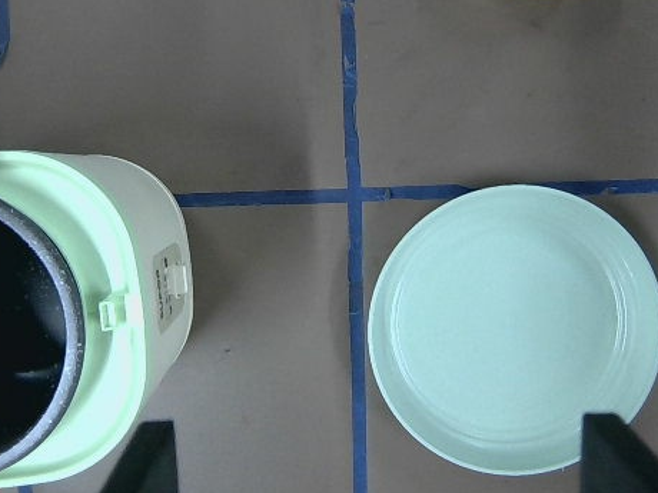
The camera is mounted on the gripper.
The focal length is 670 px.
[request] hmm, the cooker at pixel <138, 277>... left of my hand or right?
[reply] left
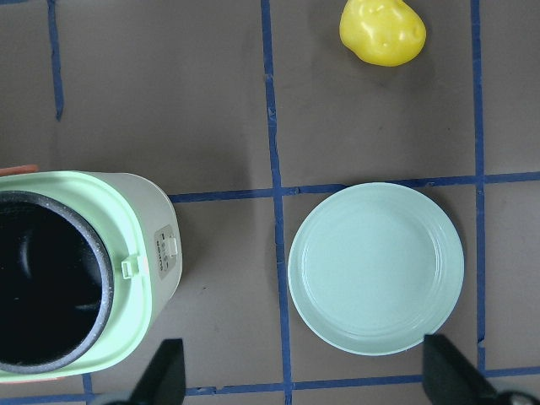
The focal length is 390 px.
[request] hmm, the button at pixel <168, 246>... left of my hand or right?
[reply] left
